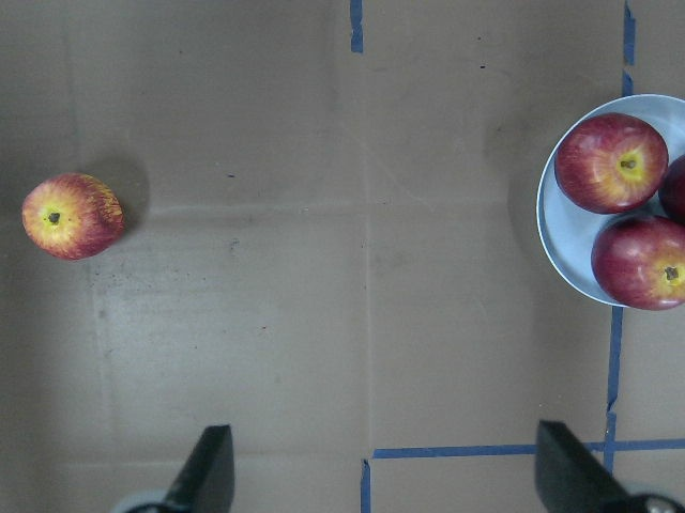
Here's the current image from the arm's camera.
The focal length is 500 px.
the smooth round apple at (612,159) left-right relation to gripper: Right
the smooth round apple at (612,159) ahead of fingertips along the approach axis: 0.22 m
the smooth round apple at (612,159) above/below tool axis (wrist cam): 0.11 m up
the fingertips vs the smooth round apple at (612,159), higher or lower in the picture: Lower
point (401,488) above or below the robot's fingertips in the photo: Below
